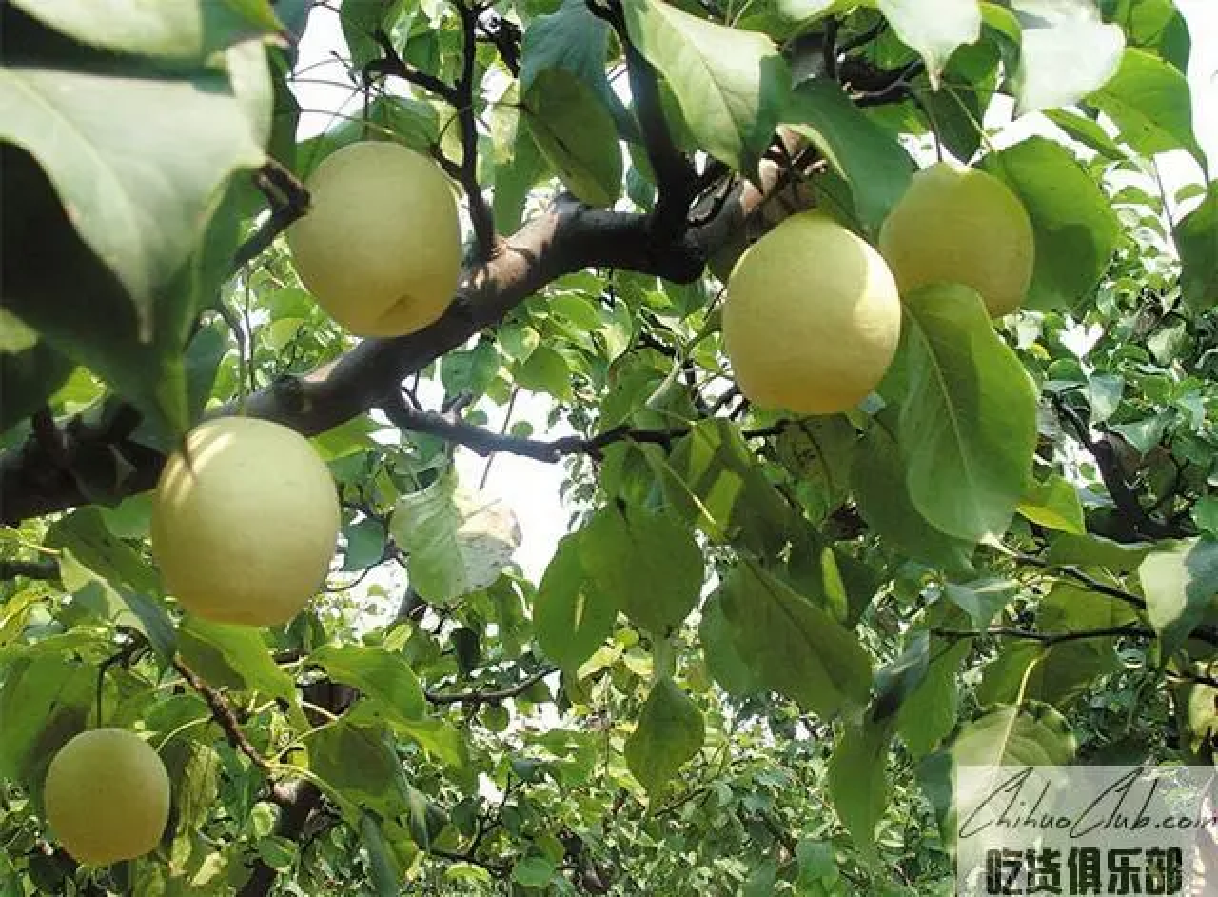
Length of the tree branch at <537, 446> (longest side) (inches)?
7.7 in

For my lab report, what is the width of the green leaf at <963, 416> (inches)?
2.2 in

Judging by the image, how wide do you think the unripe fruit at <244, 522> is (inches)?
3.0 in

